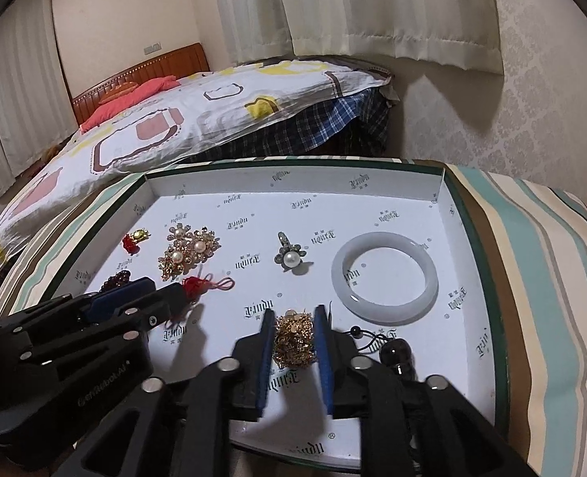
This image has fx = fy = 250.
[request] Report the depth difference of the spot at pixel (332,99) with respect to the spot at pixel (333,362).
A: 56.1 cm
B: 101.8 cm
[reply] A
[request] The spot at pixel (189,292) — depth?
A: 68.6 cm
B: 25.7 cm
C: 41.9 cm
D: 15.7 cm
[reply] D
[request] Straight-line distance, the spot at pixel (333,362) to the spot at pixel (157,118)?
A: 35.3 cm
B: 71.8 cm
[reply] B
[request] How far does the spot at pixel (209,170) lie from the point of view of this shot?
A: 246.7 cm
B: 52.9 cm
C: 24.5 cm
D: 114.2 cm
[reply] C
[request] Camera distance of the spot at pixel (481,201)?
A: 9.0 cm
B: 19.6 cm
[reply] B
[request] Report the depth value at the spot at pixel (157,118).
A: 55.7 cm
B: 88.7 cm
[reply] A
